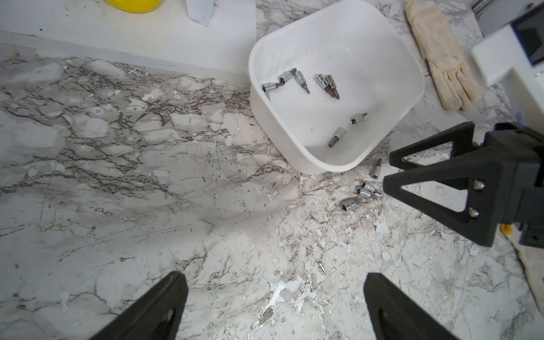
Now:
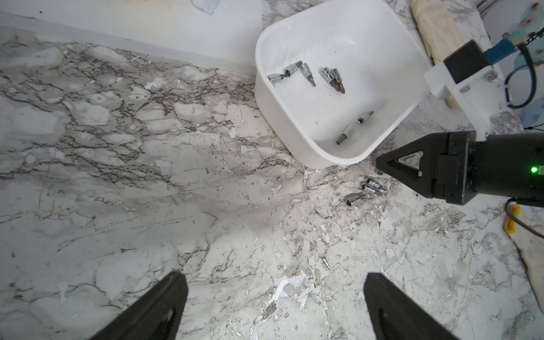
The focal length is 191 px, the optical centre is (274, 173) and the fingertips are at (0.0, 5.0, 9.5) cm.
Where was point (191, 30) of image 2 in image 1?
[187, 42]
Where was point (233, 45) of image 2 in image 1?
[228, 55]
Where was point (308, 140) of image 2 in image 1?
[300, 148]
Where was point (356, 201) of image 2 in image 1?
[351, 206]
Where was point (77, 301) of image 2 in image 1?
[78, 309]
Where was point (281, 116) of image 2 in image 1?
[274, 125]
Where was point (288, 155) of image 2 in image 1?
[283, 162]
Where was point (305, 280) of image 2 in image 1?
[301, 284]
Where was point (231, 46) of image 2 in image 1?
[226, 56]
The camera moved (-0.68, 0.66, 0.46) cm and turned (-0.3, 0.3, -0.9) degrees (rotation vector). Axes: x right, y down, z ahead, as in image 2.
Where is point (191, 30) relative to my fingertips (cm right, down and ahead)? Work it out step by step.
Match in image 1: (187, 42)
Lens distortion: small
With the camera's turn undone = (187, 42) rotated by (0.3, -0.3, 0.9) degrees = (188, 39)
Shift in y = 39 - 30 = 9 px, too small to triangulate
Depth ≈ 22.7 cm
Right of the camera ≈ -9.9 cm
Down from the camera ≈ -16.0 cm
From the fingertips = (right, down, depth) - fingertips = (-9.9, -16.0, 22.7) - (0.0, 5.0, 9.5) = (-9.9, -21.0, 13.2) cm
Is that point where the fingertips would close? no
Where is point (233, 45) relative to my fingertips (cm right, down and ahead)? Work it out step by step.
Match in image 1: (228, 55)
Lens distortion: small
With the camera's turn undone = (228, 55) rotated by (0.3, -0.3, 0.9) degrees = (229, 53)
Shift in y = 53 - 45 = 8 px, too small to triangulate
Depth ≈ 23.9 cm
Right of the camera ≈ -5.1 cm
Down from the camera ≈ -15.0 cm
From the fingertips = (right, down, depth) - fingertips = (-5.1, -15.0, 23.9) - (0.0, 5.0, 9.5) = (-5.1, -20.0, 14.4) cm
Is that point where the fingertips would close? no
